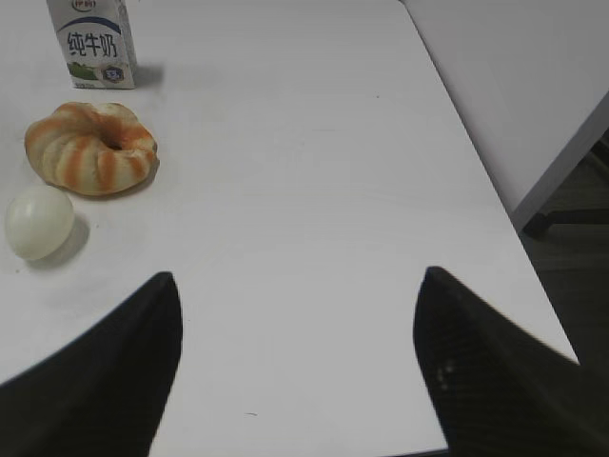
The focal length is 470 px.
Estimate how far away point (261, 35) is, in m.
0.62
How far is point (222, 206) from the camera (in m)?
0.44
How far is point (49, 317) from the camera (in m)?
0.36
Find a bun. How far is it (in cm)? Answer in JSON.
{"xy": [90, 148], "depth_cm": 40.9}
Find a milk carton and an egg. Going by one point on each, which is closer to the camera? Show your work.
Milk carton: pixel (90, 43), depth ≈ 48.7 cm
Egg: pixel (39, 222), depth ≈ 35.0 cm
Comparison: 35.0 < 48.7
Closer: egg
